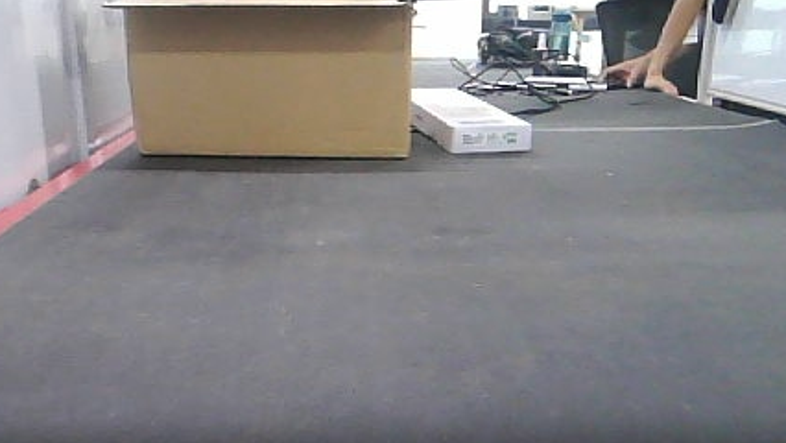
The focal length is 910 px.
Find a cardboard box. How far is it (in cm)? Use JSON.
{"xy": [268, 72], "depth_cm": 110.0}
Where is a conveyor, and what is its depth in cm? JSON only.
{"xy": [414, 296], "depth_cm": 79.5}
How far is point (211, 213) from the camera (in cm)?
96.3
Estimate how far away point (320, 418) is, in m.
0.598
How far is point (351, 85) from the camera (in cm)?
110.0
